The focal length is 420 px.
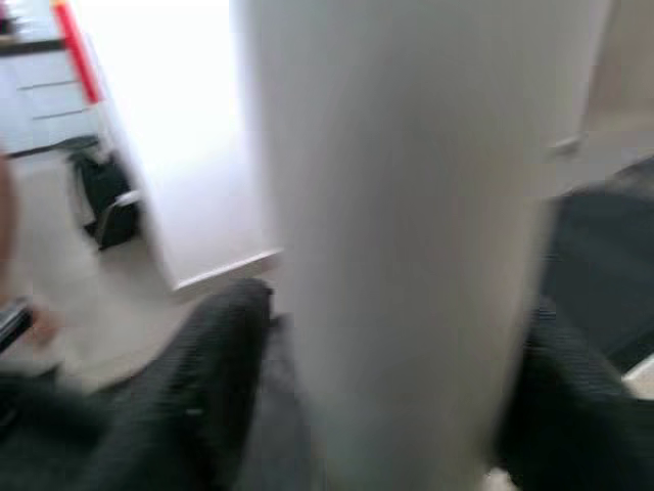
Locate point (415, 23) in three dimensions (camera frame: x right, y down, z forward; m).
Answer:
(0.009, -0.022, 0.042)

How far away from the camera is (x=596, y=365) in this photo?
6.0cm

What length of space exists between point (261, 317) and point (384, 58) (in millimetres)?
57

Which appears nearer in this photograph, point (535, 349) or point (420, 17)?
point (420, 17)

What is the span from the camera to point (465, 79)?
0.044 meters

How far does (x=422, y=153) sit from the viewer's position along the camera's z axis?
4.7cm

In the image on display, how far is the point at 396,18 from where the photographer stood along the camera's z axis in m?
0.042

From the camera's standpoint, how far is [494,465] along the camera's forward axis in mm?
70

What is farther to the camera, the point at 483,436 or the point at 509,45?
the point at 483,436

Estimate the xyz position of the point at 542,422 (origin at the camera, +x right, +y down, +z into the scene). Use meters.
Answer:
(0.032, 0.027, 0.061)

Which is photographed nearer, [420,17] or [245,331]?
[420,17]

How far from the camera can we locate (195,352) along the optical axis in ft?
0.213

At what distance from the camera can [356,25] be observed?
43 millimetres

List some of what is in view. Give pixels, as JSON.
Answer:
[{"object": "leg", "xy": [409, 235]}]

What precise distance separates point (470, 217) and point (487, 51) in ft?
0.062

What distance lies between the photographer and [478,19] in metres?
0.042

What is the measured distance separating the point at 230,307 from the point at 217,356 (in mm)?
12
